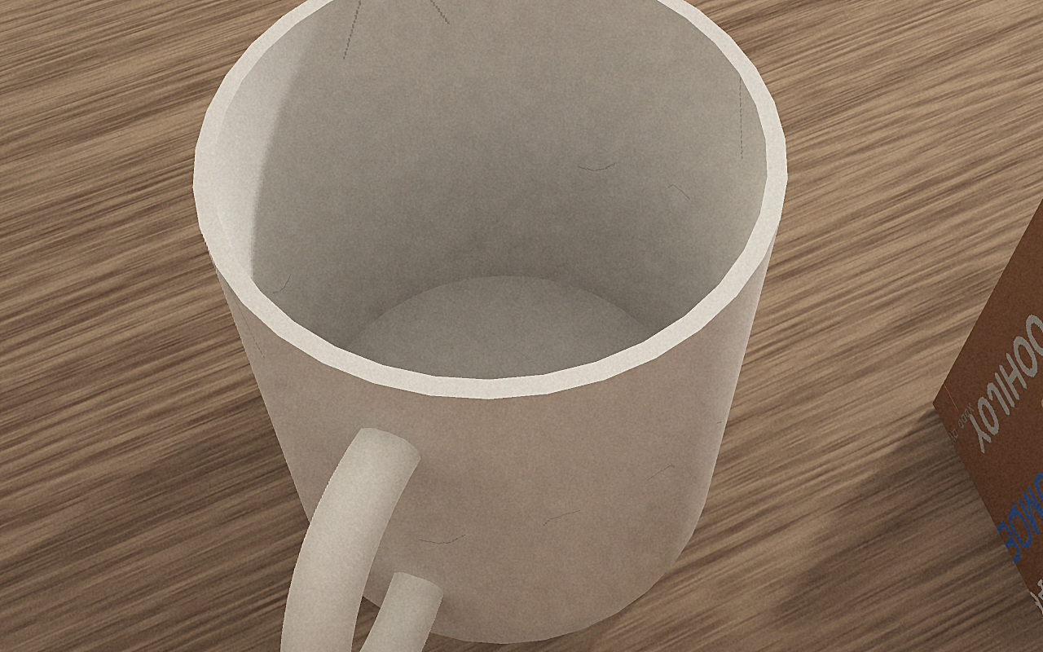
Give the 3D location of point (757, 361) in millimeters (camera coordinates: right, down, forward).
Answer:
(53, 8, 275)

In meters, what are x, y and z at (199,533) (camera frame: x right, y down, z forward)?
(-0.067, 0.043, 0.253)

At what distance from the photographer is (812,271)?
289 millimetres

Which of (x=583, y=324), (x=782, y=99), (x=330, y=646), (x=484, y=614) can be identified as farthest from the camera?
(x=782, y=99)

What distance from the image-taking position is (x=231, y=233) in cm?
19.3

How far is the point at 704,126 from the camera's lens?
212 mm

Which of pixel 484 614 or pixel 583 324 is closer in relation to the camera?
pixel 484 614

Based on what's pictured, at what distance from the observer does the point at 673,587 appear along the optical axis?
246mm

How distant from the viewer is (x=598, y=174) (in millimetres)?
246

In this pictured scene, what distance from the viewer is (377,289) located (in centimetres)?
27.0

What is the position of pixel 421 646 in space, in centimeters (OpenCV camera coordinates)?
(-1.8, 5.7, 21.5)

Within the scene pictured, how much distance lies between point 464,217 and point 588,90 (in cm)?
4.8

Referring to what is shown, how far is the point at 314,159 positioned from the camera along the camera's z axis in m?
0.224

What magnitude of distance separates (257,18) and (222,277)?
0.610 ft

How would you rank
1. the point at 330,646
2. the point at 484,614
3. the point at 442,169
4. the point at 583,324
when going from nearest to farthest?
the point at 330,646 < the point at 484,614 < the point at 442,169 < the point at 583,324

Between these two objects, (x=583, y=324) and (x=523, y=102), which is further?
(x=583, y=324)

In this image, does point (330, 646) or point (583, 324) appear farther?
point (583, 324)

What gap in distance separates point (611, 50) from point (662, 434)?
73mm

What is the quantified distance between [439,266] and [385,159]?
0.138 feet

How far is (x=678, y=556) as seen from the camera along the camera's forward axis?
249 millimetres

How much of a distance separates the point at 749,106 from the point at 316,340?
0.255ft

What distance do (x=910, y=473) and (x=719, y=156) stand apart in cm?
9.2

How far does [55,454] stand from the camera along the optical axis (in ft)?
0.865
